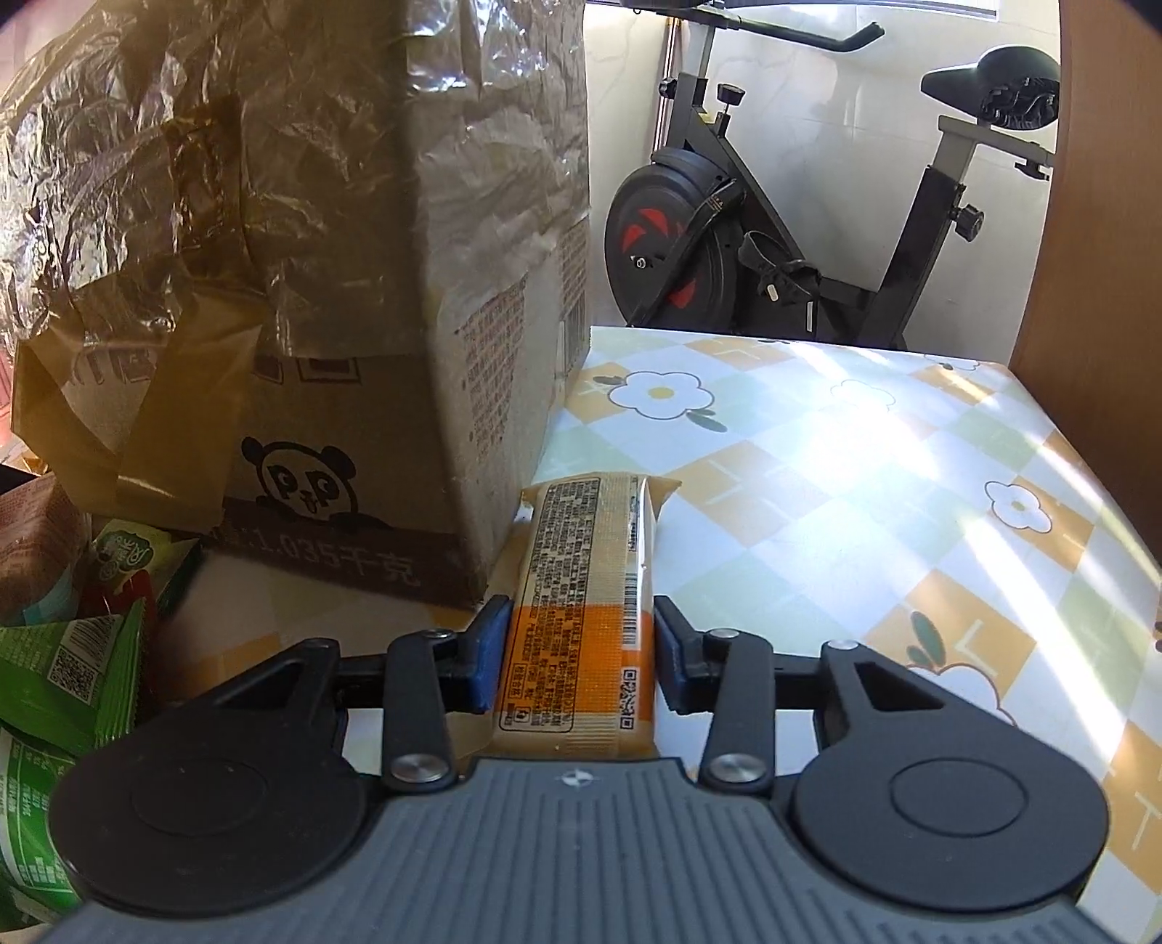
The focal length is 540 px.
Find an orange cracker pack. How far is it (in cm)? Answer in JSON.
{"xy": [574, 693], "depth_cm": 10.1}
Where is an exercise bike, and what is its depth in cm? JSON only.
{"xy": [699, 253], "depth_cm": 101.6}
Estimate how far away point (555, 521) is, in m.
0.14
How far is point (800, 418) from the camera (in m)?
0.27
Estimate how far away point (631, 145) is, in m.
1.25
